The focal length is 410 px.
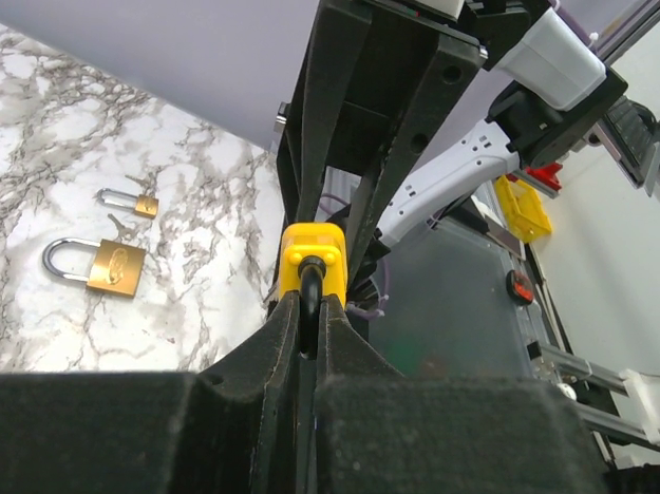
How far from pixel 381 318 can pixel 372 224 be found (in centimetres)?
47.9

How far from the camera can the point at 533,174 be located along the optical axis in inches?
53.83

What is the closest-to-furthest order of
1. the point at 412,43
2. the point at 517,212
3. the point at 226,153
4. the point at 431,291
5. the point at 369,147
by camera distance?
the point at 412,43 < the point at 369,147 < the point at 226,153 < the point at 431,291 < the point at 517,212

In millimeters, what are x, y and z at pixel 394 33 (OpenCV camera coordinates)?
(28, -93, 179)

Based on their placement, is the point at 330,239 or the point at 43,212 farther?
the point at 43,212

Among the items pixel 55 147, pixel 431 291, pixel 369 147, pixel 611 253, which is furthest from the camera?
pixel 611 253

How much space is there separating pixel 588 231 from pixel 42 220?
2.86m

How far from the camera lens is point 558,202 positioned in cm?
290.5

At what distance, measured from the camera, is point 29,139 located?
53.0cm

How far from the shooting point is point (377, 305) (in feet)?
2.18

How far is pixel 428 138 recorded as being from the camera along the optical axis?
7.71 inches

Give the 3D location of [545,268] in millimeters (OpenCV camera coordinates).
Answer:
(1456, 147, 2774)

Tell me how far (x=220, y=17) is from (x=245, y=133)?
0.682 feet

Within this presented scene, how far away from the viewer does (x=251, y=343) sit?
9.6 cm

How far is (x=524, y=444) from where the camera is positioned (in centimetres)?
3.0

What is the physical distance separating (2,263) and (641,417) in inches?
43.60

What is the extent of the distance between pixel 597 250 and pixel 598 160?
65.4 centimetres

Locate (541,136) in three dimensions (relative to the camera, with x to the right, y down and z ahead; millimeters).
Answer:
(233, -122, 453)

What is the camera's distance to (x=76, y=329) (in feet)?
1.41

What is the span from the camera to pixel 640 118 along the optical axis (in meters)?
0.72

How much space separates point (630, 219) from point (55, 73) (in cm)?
274.0

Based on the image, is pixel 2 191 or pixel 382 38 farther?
pixel 2 191
